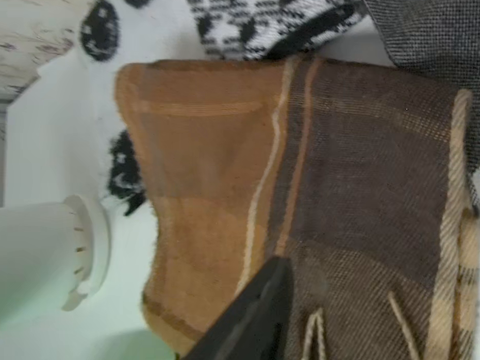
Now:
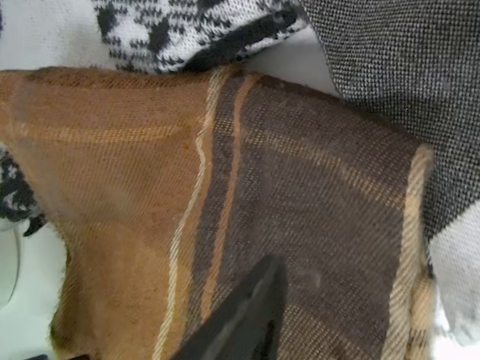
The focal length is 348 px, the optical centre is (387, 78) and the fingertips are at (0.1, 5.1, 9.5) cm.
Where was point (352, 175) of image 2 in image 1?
[406, 118]
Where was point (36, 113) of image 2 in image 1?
[155, 92]
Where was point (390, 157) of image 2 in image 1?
[437, 98]
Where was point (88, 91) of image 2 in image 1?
[195, 73]
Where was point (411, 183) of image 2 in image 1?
[455, 117]
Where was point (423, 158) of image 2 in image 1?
[464, 95]
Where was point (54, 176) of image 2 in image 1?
[160, 149]
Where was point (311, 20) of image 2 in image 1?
[368, 7]
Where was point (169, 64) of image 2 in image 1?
[255, 52]
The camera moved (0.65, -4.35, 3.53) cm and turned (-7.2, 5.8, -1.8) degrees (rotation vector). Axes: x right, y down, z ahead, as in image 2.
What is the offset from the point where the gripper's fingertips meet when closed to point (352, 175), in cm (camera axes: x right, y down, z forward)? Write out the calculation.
Same point in image 1: (406, 118)
Lens distortion: small
With the camera's turn undone = (406, 118) rotated by (7.2, -5.8, 1.8) degrees = (370, 74)
Parallax in y = 74 - 175 = -101 px
Pixels from centre = 74 - 78 = -4 px
Depth = (focal length * move down - pixels from centre * move ahead) / parallax = (348 * (-4.35) - (-4) * 3.53) / (-101) = (-1513.8 - (-14.12)) / (-101) = -1499.68 / (-101) = 14.8 cm
Right of the camera ≈ -1.5 cm
Down from the camera ≈ 3.9 cm
Offset = (right, down, depth) - fingertips = (-1.5, 3.9, 14.8) - (0.1, 5.1, 9.5) = (-1.6, -1.2, 5.3) cm
Between the fingers? no
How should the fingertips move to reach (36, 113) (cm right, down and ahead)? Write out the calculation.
Same point in image 1: (155, 92)
Lens distortion: small
With the camera's turn undone = (155, 92) rotated by (7.2, -5.8, 1.8) degrees = (99, 39)
Parallax in y = 39 - 113 = -74 px
Pixels from centre = 39 - 78 = -39 px
Depth = (focal length * move down - pixels from centre * move ahead) / parallax = (348 * (-4.35) - (-39) * 3.53) / (-74) = (-1513.8 - (-137.67)) / (-74) = -1376.13 / (-74) = 18.6 cm
Right of the camera ≈ -18.8 cm
Down from the camera ≈ 1.7 cm
Offset = (right, down, depth) - fingertips = (-18.8, 1.7, 18.6) - (0.1, 5.1, 9.5) = (-18.9, -3.4, 9.1) cm
Between the fingers? no
